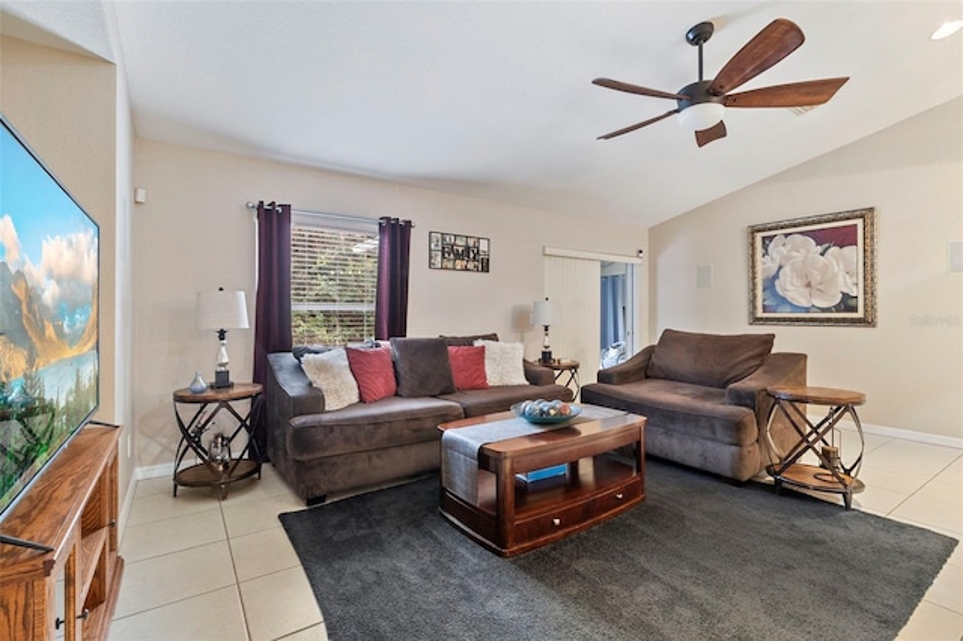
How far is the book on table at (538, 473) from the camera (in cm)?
256.1
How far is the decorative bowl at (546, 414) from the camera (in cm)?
247.5
